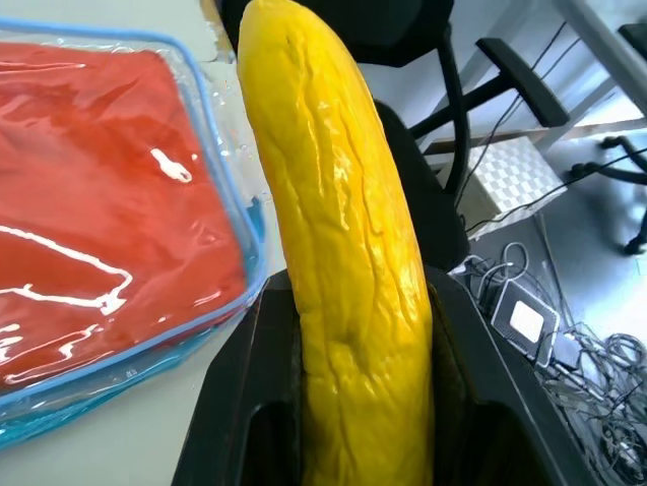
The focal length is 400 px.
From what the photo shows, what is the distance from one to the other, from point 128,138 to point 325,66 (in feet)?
0.787

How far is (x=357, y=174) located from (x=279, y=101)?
1.9 centimetres

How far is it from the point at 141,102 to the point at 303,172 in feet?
0.865

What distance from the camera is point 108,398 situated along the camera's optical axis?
8.11 inches

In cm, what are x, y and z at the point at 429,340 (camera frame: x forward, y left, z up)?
(6.5, -1.7, -1.6)

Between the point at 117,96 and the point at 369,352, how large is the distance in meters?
0.287

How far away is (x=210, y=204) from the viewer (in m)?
0.269

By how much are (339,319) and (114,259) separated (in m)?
0.209

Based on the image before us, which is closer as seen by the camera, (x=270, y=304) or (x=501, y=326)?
(x=270, y=304)

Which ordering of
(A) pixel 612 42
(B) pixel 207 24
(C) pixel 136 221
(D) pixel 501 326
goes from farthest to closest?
(D) pixel 501 326 > (A) pixel 612 42 > (B) pixel 207 24 > (C) pixel 136 221

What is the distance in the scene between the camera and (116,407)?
211 millimetres

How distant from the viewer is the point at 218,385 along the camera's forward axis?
2.20 inches

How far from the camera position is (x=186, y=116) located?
0.293m

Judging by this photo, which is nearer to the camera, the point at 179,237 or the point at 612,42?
the point at 179,237

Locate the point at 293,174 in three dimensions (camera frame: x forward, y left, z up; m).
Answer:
(0.067, 0.005, 0.011)

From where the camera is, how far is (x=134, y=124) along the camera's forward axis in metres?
0.272

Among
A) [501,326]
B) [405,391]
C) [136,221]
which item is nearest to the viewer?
[405,391]

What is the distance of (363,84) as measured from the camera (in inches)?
3.04

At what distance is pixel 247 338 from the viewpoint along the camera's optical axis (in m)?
0.063

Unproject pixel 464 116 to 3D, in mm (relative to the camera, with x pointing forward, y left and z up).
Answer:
(838, -295, 265)

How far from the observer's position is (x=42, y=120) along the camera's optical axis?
0.248m

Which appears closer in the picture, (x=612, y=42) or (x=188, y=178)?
(x=188, y=178)

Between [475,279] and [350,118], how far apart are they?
50.40 inches
